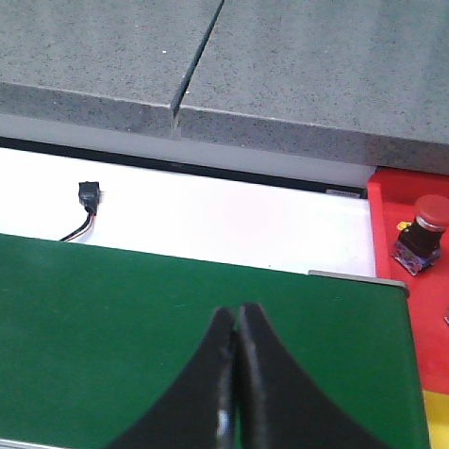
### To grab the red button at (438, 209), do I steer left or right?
right

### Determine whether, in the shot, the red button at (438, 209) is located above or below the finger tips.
above

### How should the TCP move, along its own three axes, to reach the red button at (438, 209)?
right by 17.4 cm / down by 6.9 cm / forward by 29.0 cm

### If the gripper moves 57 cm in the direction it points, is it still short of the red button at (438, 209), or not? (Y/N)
N

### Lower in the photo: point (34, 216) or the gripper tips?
the gripper tips

